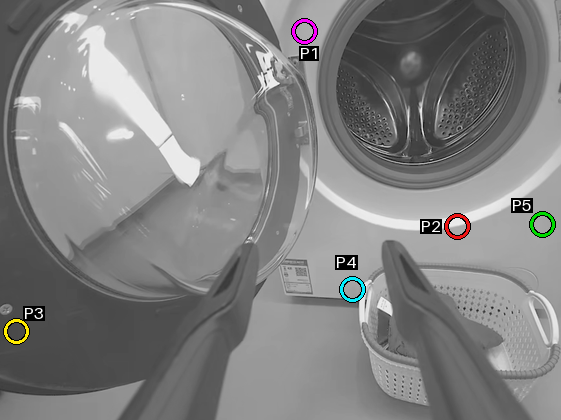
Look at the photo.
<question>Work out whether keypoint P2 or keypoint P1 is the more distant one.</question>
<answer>keypoint P2</answer>
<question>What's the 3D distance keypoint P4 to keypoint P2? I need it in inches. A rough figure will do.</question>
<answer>9 inches</answer>
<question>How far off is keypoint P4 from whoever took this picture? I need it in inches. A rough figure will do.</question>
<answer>25 inches</answer>
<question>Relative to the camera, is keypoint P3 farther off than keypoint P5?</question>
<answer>no</answer>
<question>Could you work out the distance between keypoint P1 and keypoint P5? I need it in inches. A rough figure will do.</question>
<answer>20 inches</answer>
